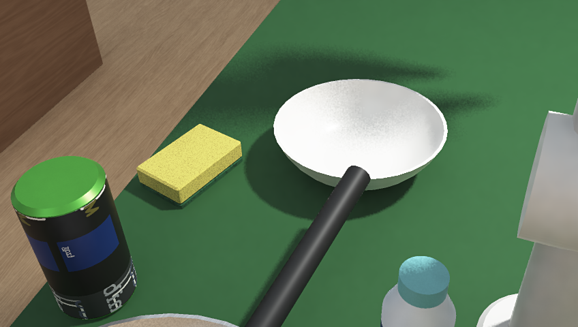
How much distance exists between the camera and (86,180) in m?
0.422

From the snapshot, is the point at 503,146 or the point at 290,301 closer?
the point at 290,301

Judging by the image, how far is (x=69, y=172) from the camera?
43.0cm

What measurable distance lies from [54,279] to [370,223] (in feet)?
0.898

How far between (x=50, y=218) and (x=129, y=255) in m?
0.093

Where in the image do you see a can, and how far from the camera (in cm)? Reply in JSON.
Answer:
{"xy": [76, 235], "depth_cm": 41.6}

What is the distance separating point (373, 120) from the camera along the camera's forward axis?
0.652 m

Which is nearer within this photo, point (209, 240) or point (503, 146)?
point (209, 240)

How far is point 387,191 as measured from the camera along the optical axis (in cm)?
58.1

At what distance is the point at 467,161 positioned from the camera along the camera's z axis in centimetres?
61.2

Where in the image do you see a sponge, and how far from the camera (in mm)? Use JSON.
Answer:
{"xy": [189, 165], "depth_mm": 583}

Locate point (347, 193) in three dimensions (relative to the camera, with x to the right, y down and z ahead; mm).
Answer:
(47, 25, 478)

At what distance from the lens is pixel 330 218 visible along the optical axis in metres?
0.464

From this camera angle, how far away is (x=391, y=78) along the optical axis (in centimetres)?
74.7

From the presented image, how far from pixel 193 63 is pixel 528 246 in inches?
73.61

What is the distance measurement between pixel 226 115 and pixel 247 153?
80mm

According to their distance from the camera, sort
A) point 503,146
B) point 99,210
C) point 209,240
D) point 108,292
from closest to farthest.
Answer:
point 99,210 < point 108,292 < point 209,240 < point 503,146

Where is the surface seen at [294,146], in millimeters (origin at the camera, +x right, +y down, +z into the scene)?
(6, -18, 610)

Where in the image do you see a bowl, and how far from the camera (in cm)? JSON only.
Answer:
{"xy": [360, 131], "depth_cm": 65.1}

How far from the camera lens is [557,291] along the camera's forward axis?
1.106 ft
